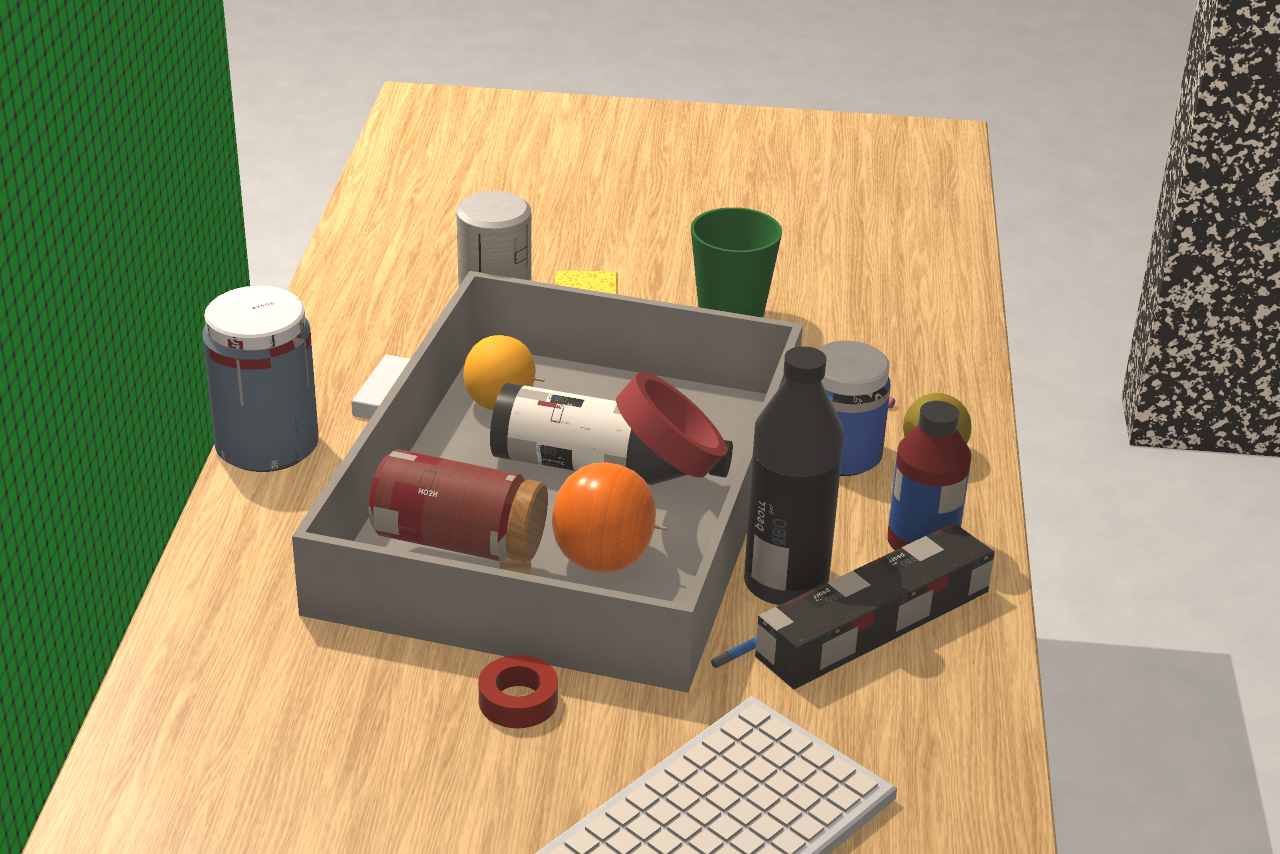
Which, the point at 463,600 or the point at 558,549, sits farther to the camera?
the point at 558,549

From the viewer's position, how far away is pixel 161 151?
2.09 m

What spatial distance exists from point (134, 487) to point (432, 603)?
70.7cm

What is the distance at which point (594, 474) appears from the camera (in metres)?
1.54

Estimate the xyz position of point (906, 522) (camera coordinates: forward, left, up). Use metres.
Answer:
(1.586, -0.207, -0.074)

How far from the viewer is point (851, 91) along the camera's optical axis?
13.196 ft

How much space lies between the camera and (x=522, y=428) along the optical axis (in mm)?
1649

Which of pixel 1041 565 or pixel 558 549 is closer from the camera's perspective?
pixel 558 549

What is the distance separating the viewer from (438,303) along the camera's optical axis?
190.0cm

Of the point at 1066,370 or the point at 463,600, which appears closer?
the point at 463,600

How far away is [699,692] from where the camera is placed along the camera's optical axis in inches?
57.76

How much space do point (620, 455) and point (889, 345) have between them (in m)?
0.34

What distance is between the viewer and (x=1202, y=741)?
2.52 m

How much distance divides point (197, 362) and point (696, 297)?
65.5cm

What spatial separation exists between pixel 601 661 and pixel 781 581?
0.520 ft

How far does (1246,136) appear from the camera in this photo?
8.980 feet

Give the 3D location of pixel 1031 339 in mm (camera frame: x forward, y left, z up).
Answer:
(3277, -629, 141)

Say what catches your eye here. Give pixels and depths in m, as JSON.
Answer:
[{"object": "bottle", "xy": [575, 434], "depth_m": 1.640}, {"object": "jar", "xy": [858, 401], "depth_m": 1.643}]
